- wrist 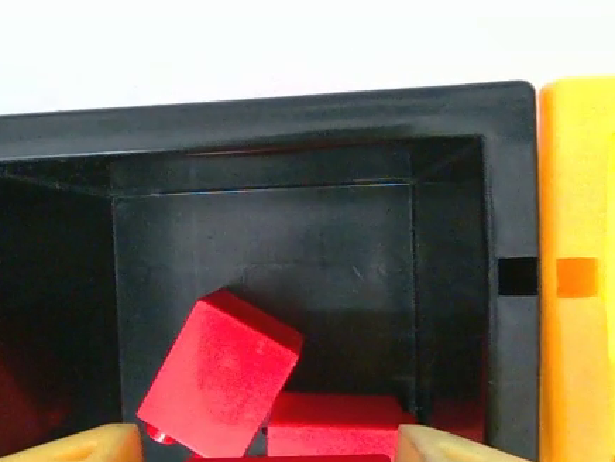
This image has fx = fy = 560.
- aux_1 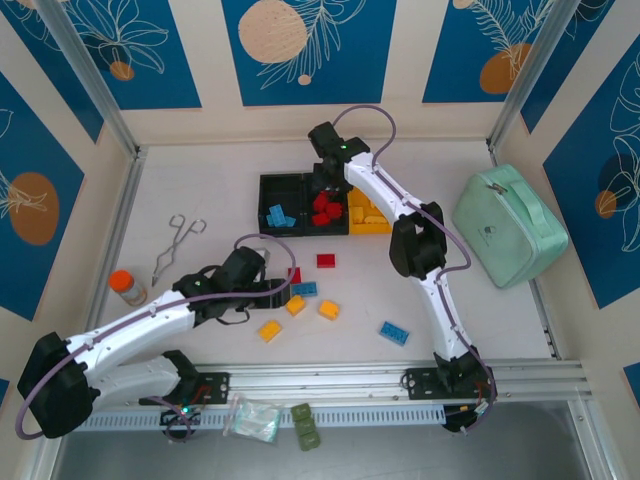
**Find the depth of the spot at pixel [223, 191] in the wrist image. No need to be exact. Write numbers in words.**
Eighteen centimetres

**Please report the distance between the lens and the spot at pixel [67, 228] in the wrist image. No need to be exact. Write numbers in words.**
Fifteen centimetres

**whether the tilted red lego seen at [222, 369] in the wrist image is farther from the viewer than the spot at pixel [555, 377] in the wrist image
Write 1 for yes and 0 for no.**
1

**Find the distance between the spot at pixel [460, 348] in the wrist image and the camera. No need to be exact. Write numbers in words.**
Twelve centimetres

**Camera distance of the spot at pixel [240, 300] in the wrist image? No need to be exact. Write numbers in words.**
Eighteen centimetres

